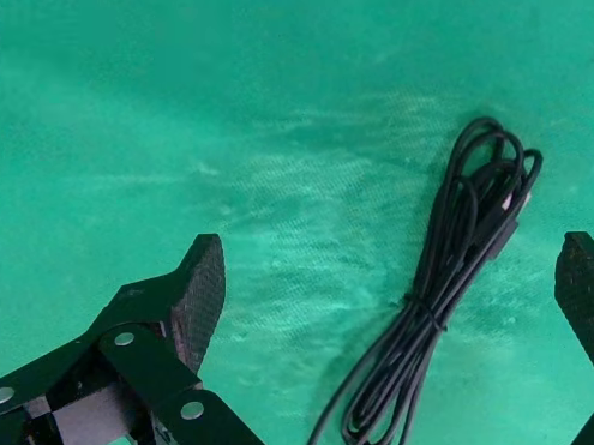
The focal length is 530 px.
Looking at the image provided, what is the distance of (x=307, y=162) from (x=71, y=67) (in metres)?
0.079

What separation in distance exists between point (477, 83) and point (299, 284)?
0.314 feet

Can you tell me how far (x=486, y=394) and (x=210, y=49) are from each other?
170mm

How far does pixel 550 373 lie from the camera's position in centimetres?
21.0

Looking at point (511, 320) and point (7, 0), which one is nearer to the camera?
point (7, 0)

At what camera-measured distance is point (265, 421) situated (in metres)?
0.208

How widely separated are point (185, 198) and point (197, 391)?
4.09 inches

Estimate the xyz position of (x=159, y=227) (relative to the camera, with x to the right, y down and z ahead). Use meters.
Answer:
(-0.046, 0.002, 0.185)

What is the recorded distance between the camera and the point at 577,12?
0.171 meters

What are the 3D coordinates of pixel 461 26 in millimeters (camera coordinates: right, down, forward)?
(55, -66, 171)

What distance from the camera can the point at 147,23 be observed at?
16.7 cm

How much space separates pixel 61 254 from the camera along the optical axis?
186 mm

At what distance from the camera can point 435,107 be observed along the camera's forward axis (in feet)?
0.583

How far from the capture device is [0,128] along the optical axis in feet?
0.571

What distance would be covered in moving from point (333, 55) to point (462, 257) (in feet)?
0.279

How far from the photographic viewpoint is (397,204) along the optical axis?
0.187 meters

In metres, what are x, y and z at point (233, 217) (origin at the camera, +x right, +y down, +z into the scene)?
(-0.021, -0.002, 0.185)

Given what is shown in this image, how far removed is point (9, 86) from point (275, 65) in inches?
3.20

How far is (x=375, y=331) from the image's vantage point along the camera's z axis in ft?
0.657
